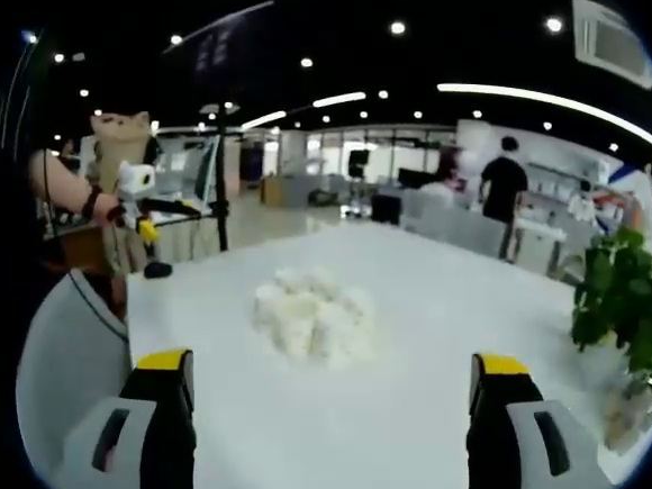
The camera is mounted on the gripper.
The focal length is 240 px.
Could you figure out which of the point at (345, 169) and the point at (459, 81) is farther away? The point at (345, 169).
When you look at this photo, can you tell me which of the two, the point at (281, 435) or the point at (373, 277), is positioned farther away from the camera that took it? The point at (373, 277).
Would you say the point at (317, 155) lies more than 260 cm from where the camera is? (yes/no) Yes.
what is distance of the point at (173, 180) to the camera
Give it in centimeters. Approx. 462 cm.
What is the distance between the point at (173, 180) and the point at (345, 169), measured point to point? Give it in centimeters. Approx. 412 cm.
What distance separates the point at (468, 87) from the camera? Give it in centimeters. Approx. 239 cm.
